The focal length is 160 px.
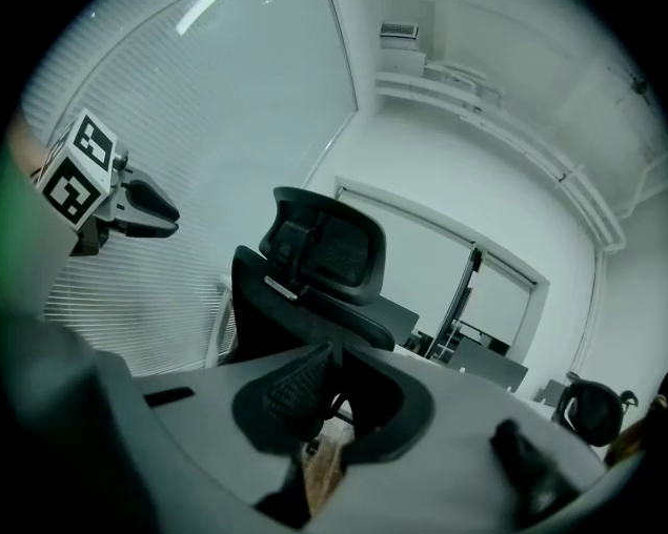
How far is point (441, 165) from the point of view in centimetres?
111.5

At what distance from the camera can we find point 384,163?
1241 mm

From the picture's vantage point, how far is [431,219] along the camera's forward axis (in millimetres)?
1201

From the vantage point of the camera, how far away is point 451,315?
44.35 inches

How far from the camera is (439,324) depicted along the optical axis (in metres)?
1.136

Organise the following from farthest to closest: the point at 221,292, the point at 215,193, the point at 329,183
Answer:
the point at 329,183 > the point at 221,292 > the point at 215,193

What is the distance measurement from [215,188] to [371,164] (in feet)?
4.137

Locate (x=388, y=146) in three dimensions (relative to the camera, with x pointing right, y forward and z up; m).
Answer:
(0.519, 1.255, 1.150)

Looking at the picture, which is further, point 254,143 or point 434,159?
point 434,159

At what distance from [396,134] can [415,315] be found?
1698mm

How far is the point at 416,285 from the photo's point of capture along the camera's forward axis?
1.216m

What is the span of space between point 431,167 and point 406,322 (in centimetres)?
132.1

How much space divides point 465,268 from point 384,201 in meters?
0.925

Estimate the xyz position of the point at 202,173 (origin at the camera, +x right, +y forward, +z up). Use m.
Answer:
(-0.532, 0.478, 0.375)

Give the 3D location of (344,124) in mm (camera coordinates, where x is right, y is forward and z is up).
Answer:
(84, 1053, 1183)

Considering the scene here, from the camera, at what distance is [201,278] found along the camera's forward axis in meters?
0.673

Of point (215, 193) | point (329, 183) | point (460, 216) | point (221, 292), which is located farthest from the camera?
point (329, 183)

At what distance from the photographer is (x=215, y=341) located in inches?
29.41

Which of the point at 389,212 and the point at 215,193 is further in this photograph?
the point at 389,212

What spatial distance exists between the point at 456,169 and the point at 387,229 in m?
0.865

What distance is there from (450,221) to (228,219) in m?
1.523

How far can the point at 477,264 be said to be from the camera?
113.9 cm

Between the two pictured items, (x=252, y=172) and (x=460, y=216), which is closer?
(x=252, y=172)
